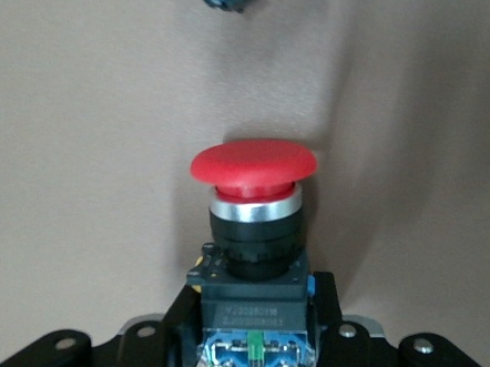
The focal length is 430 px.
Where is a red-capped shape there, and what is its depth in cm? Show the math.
Position in the image: (247, 170)
Endpoints: (191, 173), (316, 167)
Size in the image = sqrt((316 - 191)^2 + (173 - 167)^2) = 125 px
Actual size: about 3.8 cm
Depth = focal length * actual size / size in the image = 430 * 3.8 / 125 = 13.1 cm
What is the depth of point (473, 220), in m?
0.145
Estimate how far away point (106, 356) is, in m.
0.112
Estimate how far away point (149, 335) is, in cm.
11.4
